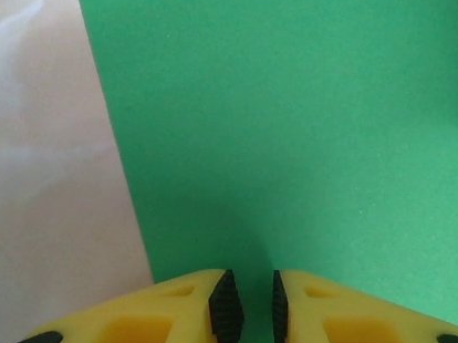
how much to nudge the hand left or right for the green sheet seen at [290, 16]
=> right by 0.9cm
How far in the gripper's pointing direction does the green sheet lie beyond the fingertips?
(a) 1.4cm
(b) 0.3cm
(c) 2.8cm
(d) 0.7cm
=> (c)
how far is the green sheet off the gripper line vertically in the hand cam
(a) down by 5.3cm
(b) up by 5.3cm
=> (b)
